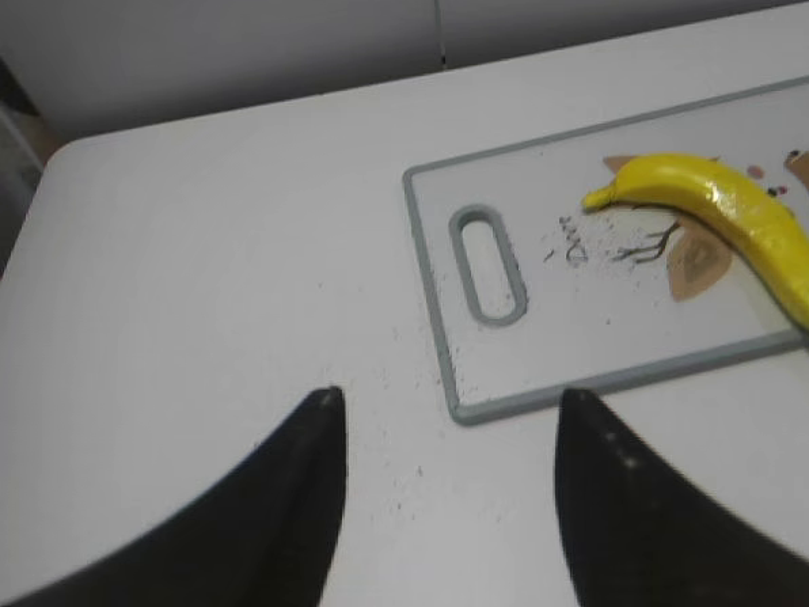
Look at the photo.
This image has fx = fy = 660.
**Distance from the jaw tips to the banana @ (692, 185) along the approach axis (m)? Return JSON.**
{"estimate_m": 0.346}

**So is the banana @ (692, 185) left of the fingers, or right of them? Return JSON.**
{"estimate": "right"}

